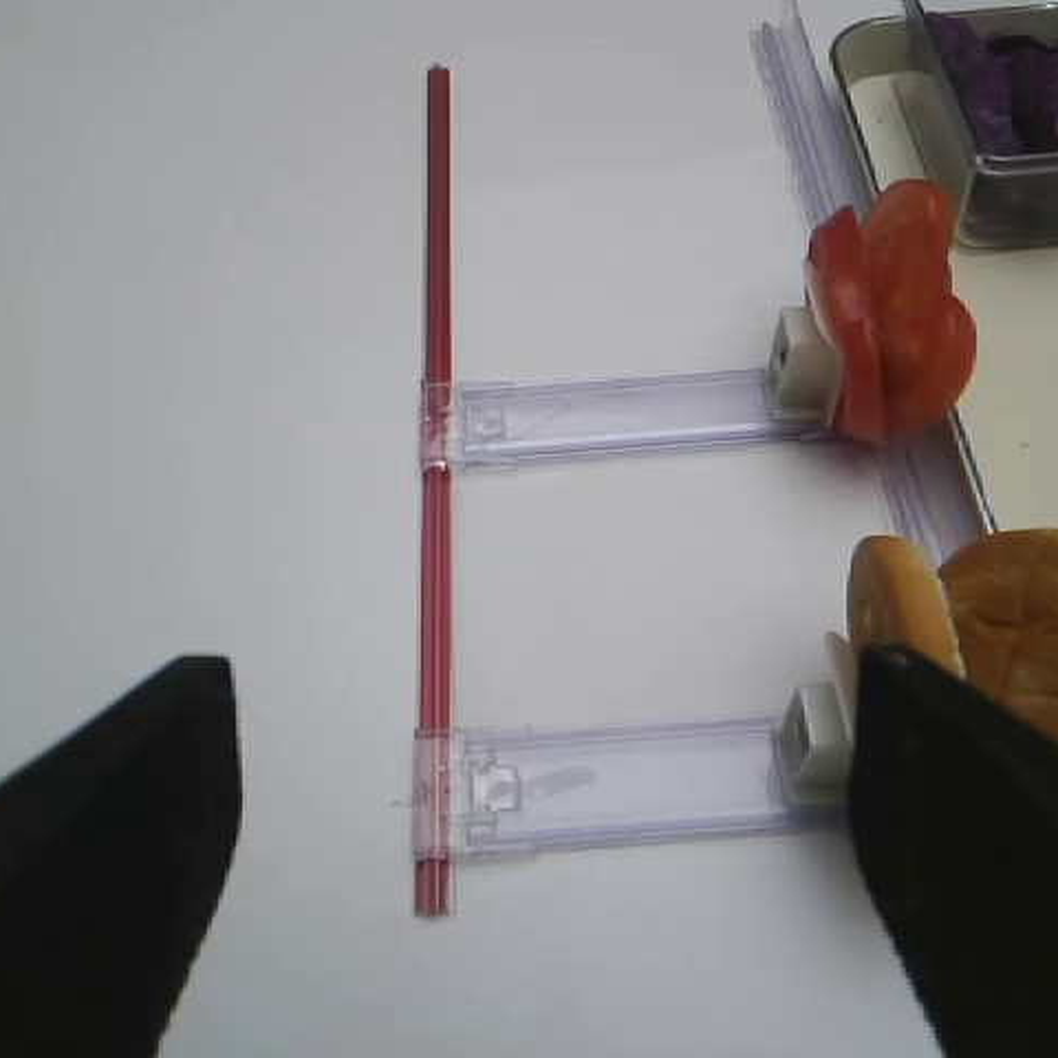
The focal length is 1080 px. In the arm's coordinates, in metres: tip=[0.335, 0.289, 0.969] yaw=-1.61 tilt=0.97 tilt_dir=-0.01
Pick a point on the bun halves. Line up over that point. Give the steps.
Bun halves: at (1054, 640)
Where the gripper would land: (570, 1018)
Error right in the picture ~ 0.131 m
Error up in the picture ~ 0.080 m
Picture right, in the arm's axes = (cos(yaw), sin(yaw)) = (cos(-1.61), sin(-1.61)) = (-0.039, -0.999)
Picture up, in the arm's axes = (-sin(yaw), cos(yaw)) = (0.999, -0.039)
Move = error right * picture right + error up * picture up = 0.131 * (-0.039, -0.999) + 0.080 * (0.999, -0.039) = (0.075, -0.134) m
New position = tip + move = (0.335, 0.289) + (0.075, -0.134) = (0.410, 0.155) m
Length of the move = sqrt(0.075**2 + (-0.134)**2) = 0.154 m
Lined up before the move (within 0.02 m)? 0.154 >= 0.02, so no
